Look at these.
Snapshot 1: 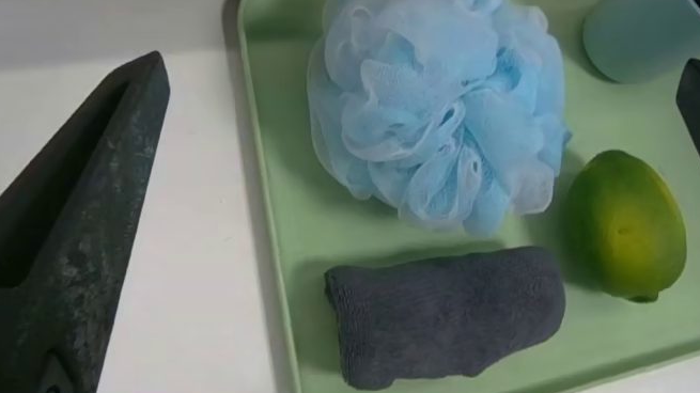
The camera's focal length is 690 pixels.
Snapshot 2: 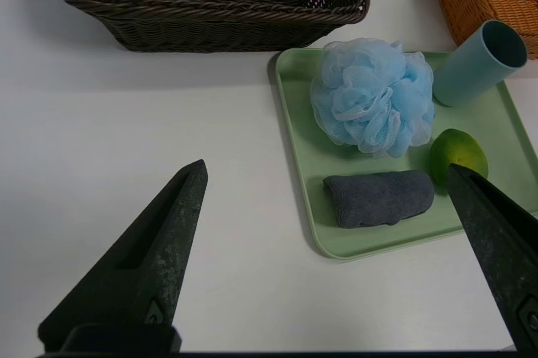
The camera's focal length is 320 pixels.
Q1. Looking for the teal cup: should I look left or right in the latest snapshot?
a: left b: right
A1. b

